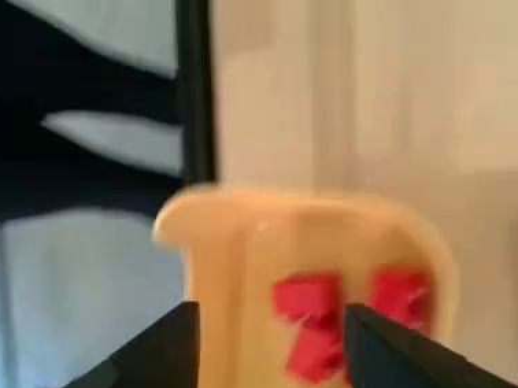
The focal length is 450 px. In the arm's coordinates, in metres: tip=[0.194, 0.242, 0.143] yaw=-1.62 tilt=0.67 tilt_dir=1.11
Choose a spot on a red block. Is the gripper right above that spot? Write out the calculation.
Red block: pixel (307, 292)
Spot straight below the gripper: (402, 262)
Error right in the picture ~ -0.050 m
Error up in the picture ~ -0.022 m
Picture right, in the arm's axes = (cos(yaw), sin(yaw)) = (cos(-1.62), sin(-1.62)) = (-0.049, -0.999)
Picture up, in the arm's axes = (-sin(yaw), cos(yaw)) = (0.999, -0.049)
Move = error right * picture right + error up * picture up = -0.050 * (-0.049, -0.999) + (-0.022) * (0.999, -0.049) = (-0.020, 0.051) m
New position = tip + move = (0.194, 0.242) + (-0.020, 0.051) = (0.174, 0.293) m
Distance to move = sqrt((-0.020)**2 + 0.051**2) = 0.055 m
Lined up (within 0.02 m)? 0.055 >= 0.02, so no
